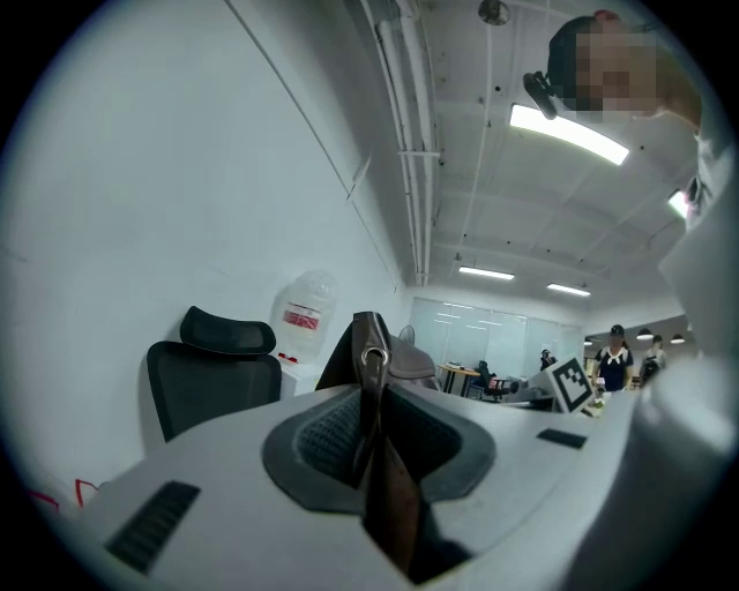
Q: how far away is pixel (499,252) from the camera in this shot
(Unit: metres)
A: approx. 3.476 m
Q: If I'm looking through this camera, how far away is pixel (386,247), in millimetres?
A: approx. 2589 mm
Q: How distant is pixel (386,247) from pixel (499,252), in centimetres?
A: approx. 293.4 cm
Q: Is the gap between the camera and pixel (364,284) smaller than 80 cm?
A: nope
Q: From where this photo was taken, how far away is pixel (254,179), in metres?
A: approx. 0.589 m
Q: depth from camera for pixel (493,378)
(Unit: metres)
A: approx. 3.298 m
